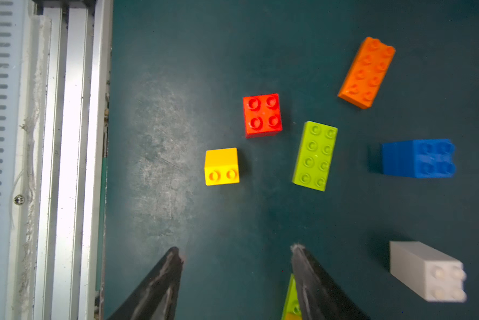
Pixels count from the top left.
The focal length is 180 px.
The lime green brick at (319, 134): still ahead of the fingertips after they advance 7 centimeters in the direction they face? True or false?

True.

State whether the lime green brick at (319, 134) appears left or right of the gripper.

Right.

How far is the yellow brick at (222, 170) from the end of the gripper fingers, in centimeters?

Around 8.8 centimeters.

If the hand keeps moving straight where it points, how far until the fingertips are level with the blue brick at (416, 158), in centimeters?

Around 8.2 centimeters.

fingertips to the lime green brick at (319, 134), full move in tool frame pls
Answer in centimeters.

Right: 8.8 centimeters; up: 2.1 centimeters; forward: 12.0 centimeters.

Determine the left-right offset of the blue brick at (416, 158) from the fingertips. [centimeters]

Right: 16.0 centimeters.

